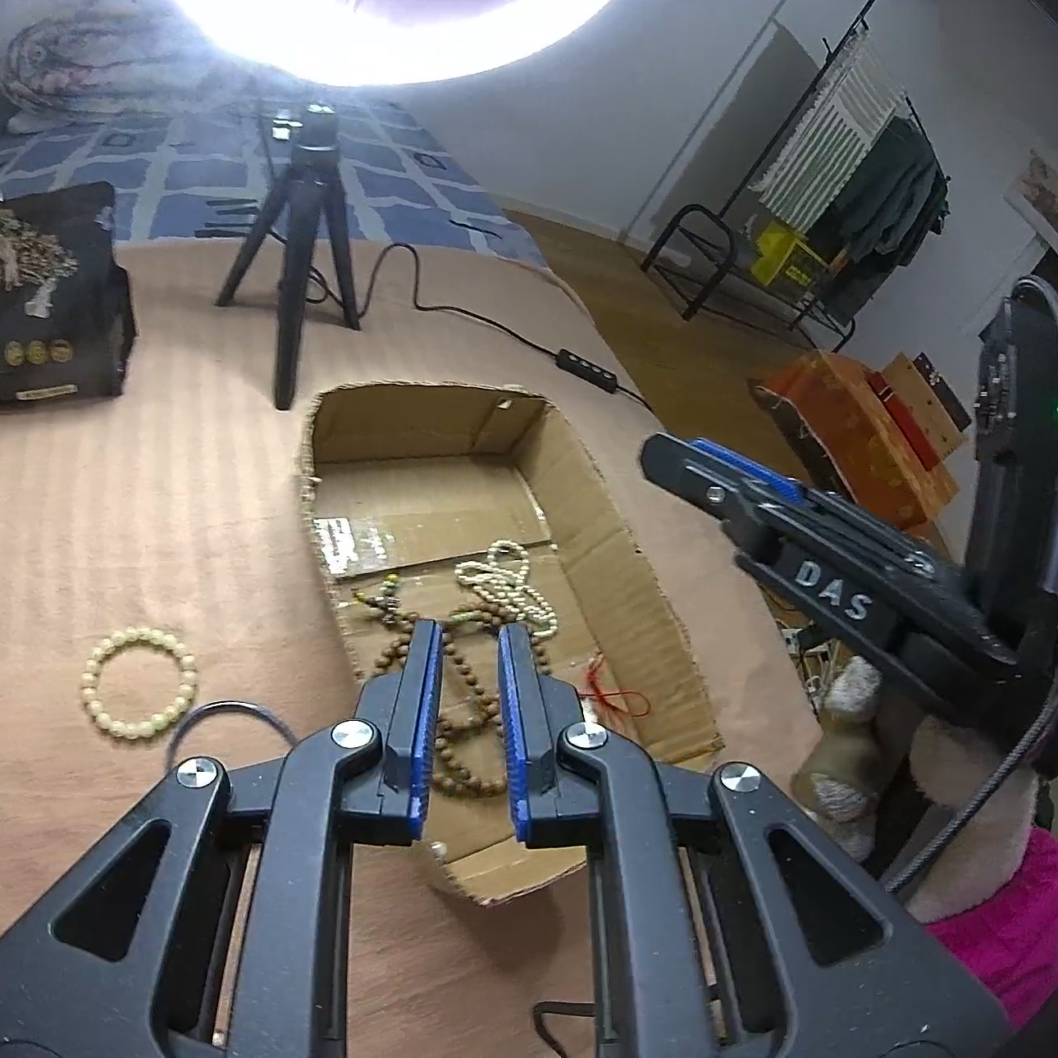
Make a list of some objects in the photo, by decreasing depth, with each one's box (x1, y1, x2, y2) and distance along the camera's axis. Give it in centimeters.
- yellow box: [750, 220, 827, 294], 157.0 cm
- cardboard box: [303, 384, 723, 904], 32.3 cm
- white bead bracelet: [454, 539, 559, 641], 30.4 cm
- red string bracelet: [580, 651, 652, 719], 28.0 cm
- black tripod: [216, 105, 360, 410], 25.5 cm
- brown bead necklace: [354, 573, 551, 798], 22.5 cm
- white bead bracelet: [80, 626, 198, 741], 19.1 cm

